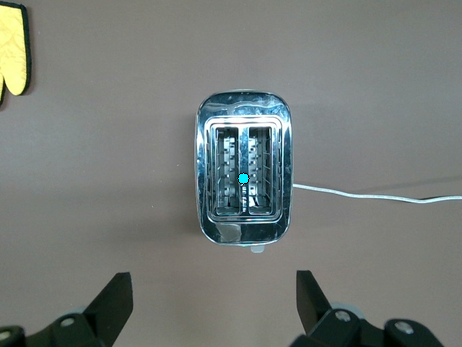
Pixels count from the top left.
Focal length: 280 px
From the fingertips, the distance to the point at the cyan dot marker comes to 285 mm.
